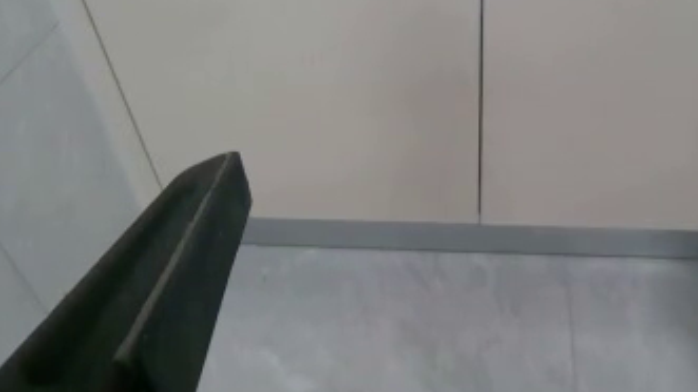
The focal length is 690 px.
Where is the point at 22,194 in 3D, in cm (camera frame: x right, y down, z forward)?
(-28.9, -0.1, 65.8)

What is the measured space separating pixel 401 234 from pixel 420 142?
212 millimetres

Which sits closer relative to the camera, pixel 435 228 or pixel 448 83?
pixel 448 83

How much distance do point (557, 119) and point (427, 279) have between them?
30.1 centimetres

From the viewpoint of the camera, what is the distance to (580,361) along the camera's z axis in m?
0.783

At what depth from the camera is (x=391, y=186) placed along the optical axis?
0.799 meters

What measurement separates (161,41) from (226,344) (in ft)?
1.218

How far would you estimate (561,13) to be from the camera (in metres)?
0.609

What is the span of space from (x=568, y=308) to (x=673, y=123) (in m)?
0.283

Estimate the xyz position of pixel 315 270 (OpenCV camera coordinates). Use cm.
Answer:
(-4.2, 10.0, 92.6)

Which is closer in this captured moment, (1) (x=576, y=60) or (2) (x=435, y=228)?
(1) (x=576, y=60)

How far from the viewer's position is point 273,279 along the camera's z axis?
0.924 meters

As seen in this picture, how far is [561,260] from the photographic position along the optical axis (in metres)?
0.888

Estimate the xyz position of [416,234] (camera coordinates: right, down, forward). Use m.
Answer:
(0.093, 0.053, 0.919)

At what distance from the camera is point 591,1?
0.596 meters

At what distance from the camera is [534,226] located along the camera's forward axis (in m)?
0.812

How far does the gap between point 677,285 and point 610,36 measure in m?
0.394

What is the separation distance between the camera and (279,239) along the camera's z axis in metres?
0.955

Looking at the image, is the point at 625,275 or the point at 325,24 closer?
the point at 325,24

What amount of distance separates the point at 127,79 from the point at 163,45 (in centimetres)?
6.3

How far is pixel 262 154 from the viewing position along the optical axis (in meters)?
0.791
